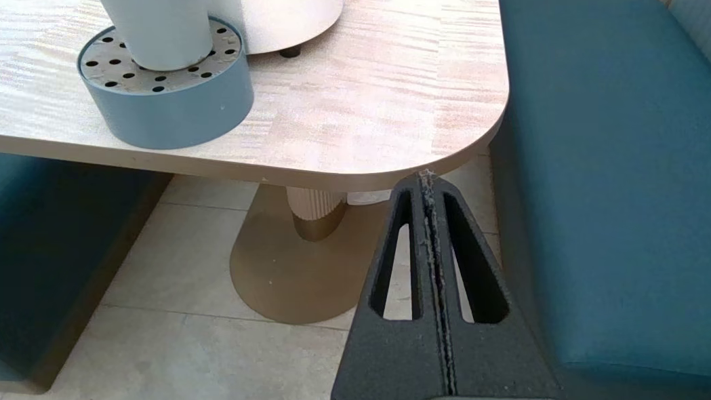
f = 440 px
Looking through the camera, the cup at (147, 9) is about 30.0 cm away.
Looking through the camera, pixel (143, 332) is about 102.4 cm away.
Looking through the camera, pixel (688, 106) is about 88.0 cm away.
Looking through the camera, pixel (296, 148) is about 34.7 cm away.
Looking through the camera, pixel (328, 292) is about 108.0 cm away.
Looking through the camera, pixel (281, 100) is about 39.0 cm away.
